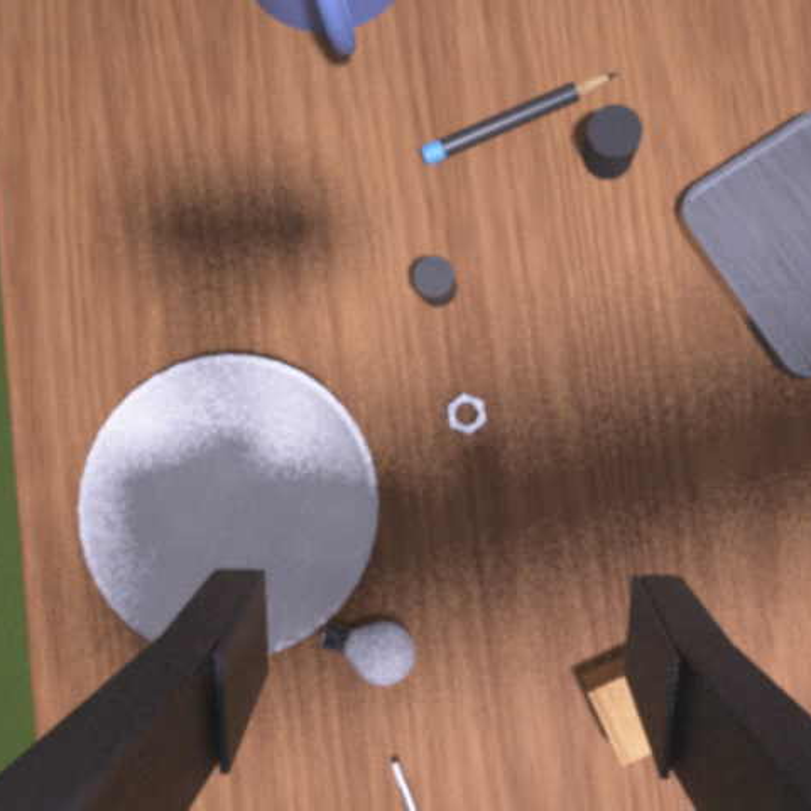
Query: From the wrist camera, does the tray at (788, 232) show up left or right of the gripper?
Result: Right
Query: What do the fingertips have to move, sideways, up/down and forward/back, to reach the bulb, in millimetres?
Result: 33mm left, 99mm down, 164mm forward
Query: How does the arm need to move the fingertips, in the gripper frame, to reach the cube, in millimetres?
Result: 68mm right, 116mm down, 146mm forward
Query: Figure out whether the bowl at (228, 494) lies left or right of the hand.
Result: Left
